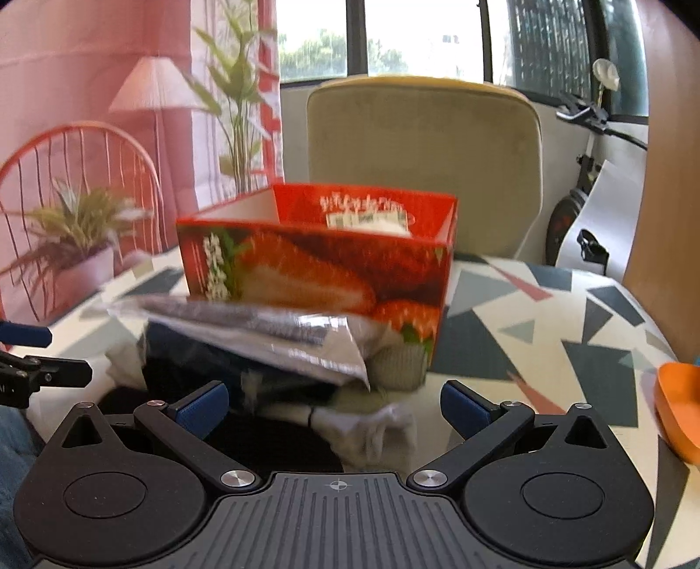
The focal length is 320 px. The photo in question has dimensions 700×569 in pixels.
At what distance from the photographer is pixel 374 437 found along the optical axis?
0.202m

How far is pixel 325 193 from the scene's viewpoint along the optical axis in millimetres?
496

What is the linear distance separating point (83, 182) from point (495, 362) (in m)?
0.683

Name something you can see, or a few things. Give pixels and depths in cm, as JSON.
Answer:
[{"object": "olive armchair", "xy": [423, 167], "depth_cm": 50.0}]

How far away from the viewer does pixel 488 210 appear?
0.529 metres

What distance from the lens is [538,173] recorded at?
46.6 cm

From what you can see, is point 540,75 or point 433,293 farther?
point 540,75

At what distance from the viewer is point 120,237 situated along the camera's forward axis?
534mm

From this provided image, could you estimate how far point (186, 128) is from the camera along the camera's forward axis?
2.003 ft

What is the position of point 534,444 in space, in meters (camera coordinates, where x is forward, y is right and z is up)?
(0.075, 0.058, -0.039)

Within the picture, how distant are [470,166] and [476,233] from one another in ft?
0.456

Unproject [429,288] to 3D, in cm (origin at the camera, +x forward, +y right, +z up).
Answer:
(26.9, 8.1, 1.6)

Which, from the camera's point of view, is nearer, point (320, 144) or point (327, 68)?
point (320, 144)

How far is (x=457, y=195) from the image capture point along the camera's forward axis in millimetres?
519

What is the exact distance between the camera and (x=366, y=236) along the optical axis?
0.877 feet

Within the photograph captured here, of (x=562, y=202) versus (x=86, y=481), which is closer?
(x=86, y=481)

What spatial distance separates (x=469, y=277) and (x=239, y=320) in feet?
1.318

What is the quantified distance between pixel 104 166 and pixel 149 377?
46.7cm
